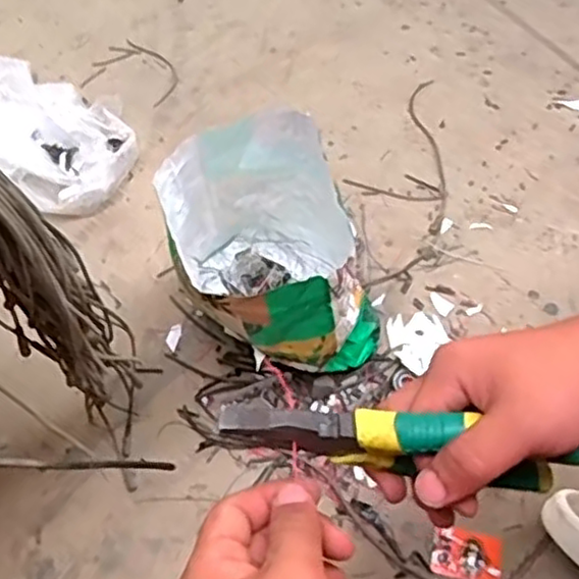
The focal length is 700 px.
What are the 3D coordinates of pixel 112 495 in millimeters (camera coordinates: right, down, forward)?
(-203, 235, 813)

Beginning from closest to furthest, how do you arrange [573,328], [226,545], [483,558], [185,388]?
[226,545], [573,328], [483,558], [185,388]

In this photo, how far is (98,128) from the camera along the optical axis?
1.124 m

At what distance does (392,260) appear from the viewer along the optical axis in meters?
0.965

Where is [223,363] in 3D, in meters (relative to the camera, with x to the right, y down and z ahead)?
(-0.084, 0.093, 0.893)

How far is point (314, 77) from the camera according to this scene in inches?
46.56

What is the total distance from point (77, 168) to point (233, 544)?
0.887m

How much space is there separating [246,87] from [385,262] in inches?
17.42

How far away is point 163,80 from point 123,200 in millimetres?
278

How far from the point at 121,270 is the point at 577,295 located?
61.8 centimetres

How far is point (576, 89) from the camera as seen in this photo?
1.121 metres

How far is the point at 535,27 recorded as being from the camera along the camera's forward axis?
120.8cm

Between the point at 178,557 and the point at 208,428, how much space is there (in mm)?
145

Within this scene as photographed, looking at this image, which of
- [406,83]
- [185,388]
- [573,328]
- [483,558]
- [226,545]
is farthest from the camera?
[406,83]

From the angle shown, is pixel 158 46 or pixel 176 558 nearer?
pixel 176 558

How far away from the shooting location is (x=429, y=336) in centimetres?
88.4

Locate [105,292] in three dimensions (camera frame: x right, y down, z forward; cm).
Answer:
(-25.7, 0.3, 96.9)

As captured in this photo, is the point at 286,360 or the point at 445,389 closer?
the point at 445,389

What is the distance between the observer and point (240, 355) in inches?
35.21

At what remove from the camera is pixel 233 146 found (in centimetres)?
80.0

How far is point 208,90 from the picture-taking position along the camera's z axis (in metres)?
1.191

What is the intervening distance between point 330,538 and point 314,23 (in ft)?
3.701

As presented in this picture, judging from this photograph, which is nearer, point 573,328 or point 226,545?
point 226,545
